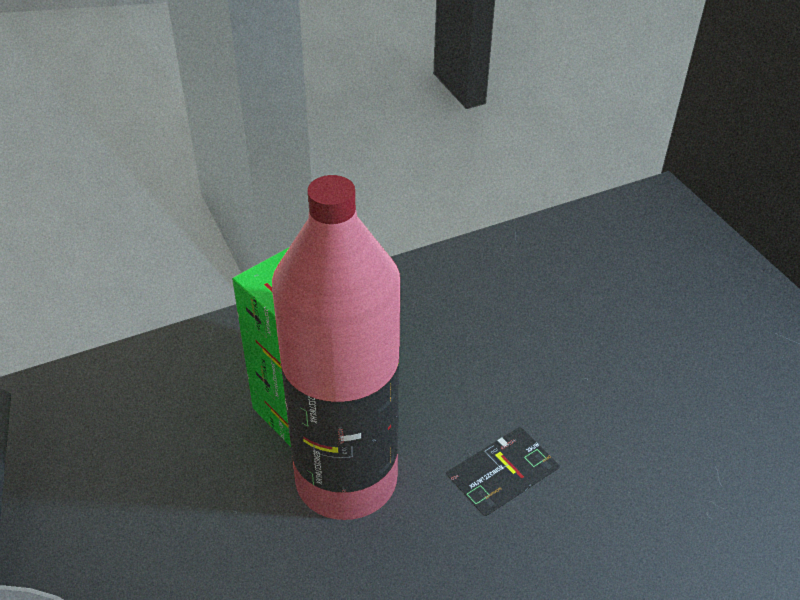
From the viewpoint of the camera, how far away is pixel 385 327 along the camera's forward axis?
24.87 inches

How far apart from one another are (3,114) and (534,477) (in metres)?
2.540

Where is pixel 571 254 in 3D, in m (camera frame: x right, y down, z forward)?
(0.186, -0.049, 1.008)

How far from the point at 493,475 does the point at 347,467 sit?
149 millimetres

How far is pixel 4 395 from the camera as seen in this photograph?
0.771 metres

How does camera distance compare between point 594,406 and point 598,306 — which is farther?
point 598,306

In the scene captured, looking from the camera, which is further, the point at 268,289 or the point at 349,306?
the point at 268,289

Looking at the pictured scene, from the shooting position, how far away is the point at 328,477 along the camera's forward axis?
0.730 m

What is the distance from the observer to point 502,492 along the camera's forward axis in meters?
0.791

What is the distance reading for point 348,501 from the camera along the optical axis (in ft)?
2.469

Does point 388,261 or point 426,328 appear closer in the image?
point 388,261

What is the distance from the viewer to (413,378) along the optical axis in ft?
2.890

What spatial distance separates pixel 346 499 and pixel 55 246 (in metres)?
1.896

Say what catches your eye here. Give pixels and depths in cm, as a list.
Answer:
- card [502,471]: 80.6 cm

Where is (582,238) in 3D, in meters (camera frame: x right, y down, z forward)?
(0.201, -0.068, 1.027)

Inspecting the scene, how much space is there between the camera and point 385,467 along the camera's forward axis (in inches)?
29.38

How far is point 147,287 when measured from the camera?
2313 mm

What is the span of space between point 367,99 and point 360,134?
191 mm
